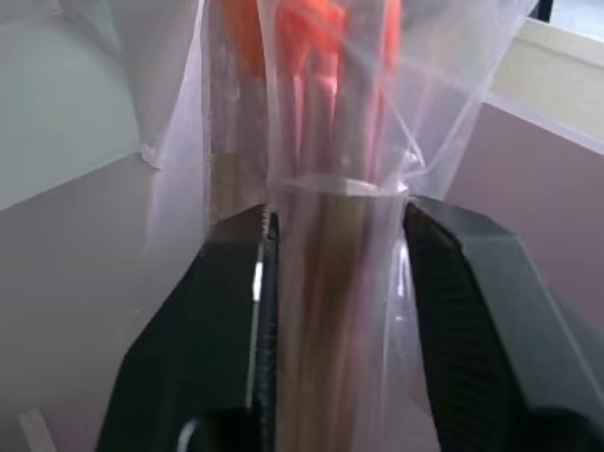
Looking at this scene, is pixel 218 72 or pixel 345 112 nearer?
pixel 345 112

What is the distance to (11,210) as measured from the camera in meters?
0.129

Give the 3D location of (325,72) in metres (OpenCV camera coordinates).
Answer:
(0.003, -0.023, 0.093)

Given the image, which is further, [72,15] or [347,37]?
[72,15]

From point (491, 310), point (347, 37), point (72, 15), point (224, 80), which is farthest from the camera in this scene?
point (72, 15)

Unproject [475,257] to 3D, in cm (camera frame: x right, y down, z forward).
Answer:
(2.0, 0.4, 7.3)

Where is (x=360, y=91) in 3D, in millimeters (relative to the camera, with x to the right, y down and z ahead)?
(9, -20, 93)

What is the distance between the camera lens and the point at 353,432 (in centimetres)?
10.5

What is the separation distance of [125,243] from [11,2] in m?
0.158

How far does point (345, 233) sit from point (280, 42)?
3.1 centimetres

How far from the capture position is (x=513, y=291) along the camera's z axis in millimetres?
68

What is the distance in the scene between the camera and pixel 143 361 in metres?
0.066

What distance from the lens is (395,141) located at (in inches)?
3.79

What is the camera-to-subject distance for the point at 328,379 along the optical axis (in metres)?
0.103

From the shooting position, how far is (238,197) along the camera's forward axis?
11.4 centimetres

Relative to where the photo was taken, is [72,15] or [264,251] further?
[72,15]

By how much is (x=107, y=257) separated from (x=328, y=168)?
0.246 ft

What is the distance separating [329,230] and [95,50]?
15.5 cm

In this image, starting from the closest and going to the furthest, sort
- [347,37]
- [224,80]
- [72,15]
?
1. [347,37]
2. [224,80]
3. [72,15]

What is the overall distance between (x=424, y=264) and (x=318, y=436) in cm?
3.9

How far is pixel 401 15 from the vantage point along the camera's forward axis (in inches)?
3.72

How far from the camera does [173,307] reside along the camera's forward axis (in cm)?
7.1
